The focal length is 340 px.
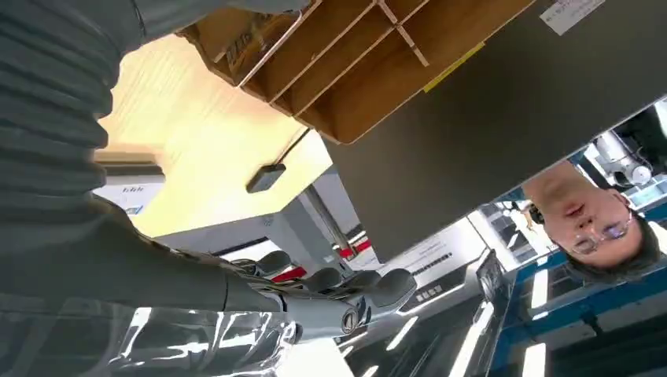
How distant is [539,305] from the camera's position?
3.825m

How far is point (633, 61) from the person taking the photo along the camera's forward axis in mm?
280

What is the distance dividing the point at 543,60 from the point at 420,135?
0.428 feet

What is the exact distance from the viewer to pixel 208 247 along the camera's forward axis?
3.337 meters

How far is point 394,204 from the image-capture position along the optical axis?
37.9 cm

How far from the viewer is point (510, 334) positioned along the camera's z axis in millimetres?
3767

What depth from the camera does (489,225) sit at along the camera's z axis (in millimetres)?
5944

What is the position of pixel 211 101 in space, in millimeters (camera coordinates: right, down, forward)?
(-134, -98, 372)

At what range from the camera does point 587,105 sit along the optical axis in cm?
29.1

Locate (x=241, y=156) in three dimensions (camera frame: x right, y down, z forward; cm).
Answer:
(-14.1, -5.2, 51.6)

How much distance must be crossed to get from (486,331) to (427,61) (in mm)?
4396

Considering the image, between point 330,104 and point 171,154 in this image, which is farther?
point 171,154

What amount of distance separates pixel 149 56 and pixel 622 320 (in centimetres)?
425.2

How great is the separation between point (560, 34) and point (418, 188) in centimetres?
19.2

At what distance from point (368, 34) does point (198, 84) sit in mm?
183

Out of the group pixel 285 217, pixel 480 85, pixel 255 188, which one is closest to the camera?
pixel 480 85

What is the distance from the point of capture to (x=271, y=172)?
59.9 centimetres

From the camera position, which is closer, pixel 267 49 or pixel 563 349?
pixel 267 49

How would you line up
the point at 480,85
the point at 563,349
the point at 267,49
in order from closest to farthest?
the point at 267,49, the point at 480,85, the point at 563,349

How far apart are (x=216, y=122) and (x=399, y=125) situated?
21.7 cm

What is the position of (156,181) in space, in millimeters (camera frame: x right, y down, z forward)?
(-210, -11, 399)

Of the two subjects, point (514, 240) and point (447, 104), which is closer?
point (447, 104)

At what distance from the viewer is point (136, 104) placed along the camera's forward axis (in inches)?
12.49
